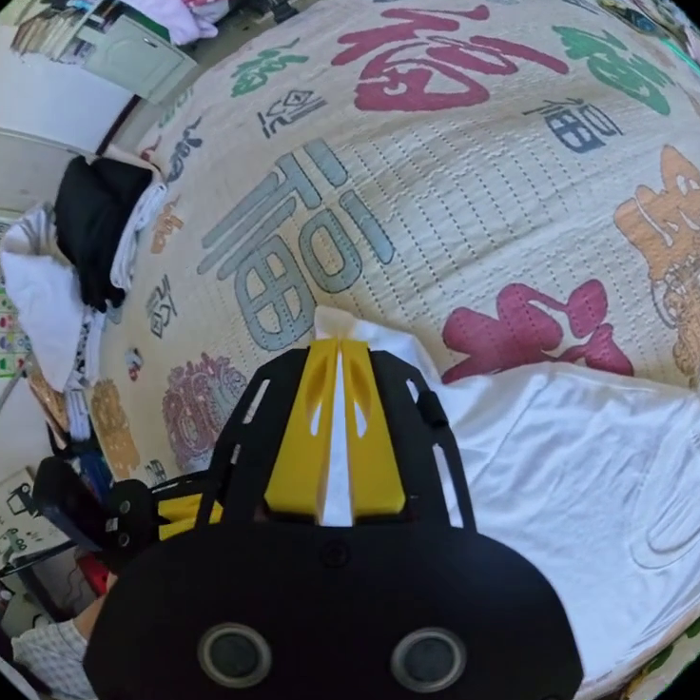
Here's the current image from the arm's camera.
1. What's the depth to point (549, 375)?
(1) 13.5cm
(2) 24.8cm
1
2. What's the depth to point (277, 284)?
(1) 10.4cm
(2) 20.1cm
2
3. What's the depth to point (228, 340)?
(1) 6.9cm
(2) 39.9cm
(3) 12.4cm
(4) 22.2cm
4
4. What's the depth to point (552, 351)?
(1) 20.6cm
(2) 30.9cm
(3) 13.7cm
3
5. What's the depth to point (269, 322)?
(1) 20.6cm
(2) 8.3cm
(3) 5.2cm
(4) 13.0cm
1
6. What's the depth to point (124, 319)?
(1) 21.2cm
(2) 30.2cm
2
